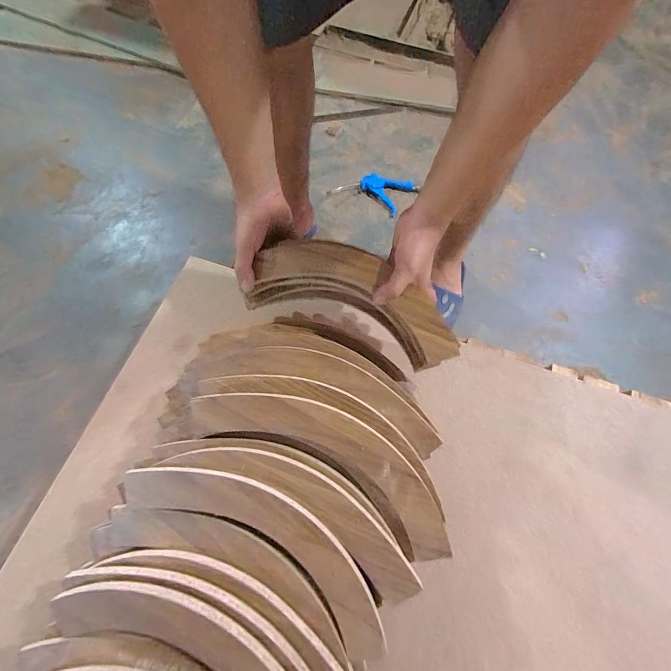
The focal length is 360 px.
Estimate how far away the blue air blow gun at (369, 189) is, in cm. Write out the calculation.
Edges: (327, 193), (419, 187)
Actual size: about 25.3 cm
Size in pixels = sqrt((419 - 327)^2 + (193 - 187)^2) = 92 px
Depth = focal length * actual size / size in pixels = 360 * 25.3 / 92 = 99.0 cm
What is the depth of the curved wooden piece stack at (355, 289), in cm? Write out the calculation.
Edges: (253, 265), (460, 344)
Actual size: about 33.4 cm
Size in pixels = sqrt((460 - 253)^2 + (344 - 265)^2) = 222 px
Depth = focal length * actual size / size in pixels = 360 * 33.4 / 222 = 54.2 cm
